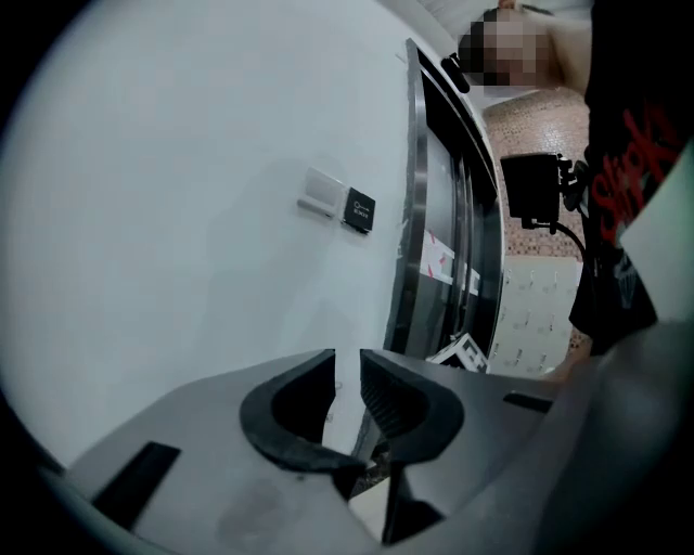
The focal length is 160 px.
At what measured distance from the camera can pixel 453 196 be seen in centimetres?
114.1

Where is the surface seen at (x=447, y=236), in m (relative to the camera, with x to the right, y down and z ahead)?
(0.703, -0.277, 1.047)

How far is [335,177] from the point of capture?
0.346 metres

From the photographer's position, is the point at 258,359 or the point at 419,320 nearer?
the point at 258,359

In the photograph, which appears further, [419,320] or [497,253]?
[497,253]

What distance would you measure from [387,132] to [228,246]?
587 mm

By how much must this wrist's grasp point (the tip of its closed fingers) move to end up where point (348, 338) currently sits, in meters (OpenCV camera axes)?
(-0.008, 0.101, 0.274)

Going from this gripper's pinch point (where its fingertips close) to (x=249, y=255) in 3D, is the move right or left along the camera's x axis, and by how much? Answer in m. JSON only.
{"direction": "left", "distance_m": 0.179}

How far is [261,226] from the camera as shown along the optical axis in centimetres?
26.7

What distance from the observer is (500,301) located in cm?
150.6

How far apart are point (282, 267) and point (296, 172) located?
0.644 ft

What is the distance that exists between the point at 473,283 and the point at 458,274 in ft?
1.881

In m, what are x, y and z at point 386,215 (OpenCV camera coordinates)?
(0.108, -0.171, 0.441)

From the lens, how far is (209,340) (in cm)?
21.9

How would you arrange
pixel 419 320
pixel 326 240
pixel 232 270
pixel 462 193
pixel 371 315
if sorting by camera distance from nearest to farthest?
pixel 232 270
pixel 326 240
pixel 371 315
pixel 419 320
pixel 462 193

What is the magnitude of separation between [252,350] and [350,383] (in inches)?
10.71

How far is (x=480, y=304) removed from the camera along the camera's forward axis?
5.176ft

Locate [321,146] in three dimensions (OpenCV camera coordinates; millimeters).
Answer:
(-63, -300, 321)

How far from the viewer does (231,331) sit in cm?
24.1

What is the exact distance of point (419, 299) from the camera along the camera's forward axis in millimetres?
857

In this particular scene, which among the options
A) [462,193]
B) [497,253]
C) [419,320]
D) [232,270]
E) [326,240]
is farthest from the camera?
[497,253]

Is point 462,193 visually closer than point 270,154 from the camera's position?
No

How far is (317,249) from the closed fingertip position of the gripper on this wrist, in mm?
257

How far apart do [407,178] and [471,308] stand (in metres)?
1.564

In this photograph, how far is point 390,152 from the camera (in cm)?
45.0

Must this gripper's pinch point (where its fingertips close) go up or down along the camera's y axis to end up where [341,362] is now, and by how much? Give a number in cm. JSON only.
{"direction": "down", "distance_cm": 16.1}

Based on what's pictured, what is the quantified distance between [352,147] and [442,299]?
3.459 ft
